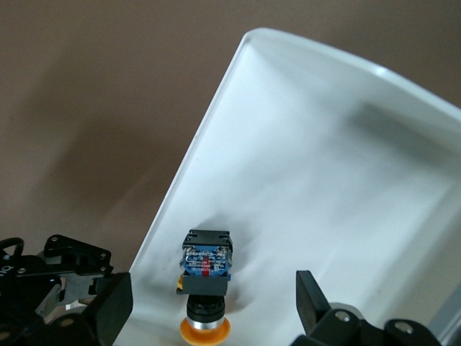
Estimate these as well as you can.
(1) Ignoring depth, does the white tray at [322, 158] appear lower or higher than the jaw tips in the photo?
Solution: Higher.
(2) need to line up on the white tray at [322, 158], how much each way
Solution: Right: 3.2 in / up: 2.6 in.
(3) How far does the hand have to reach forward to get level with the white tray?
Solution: About 2.3 in.
